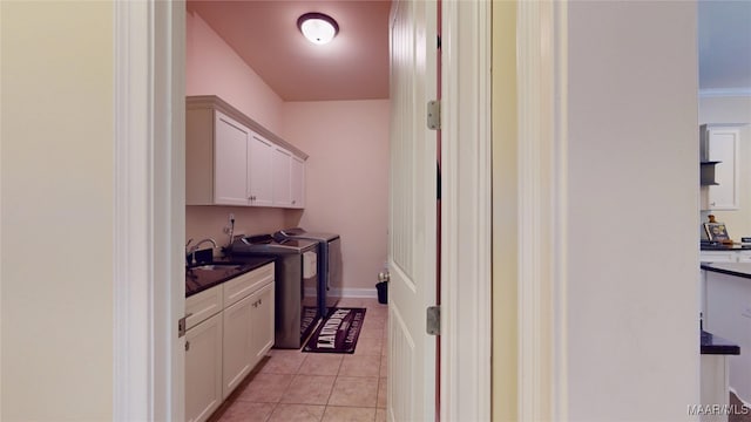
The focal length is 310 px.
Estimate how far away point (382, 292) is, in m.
3.938
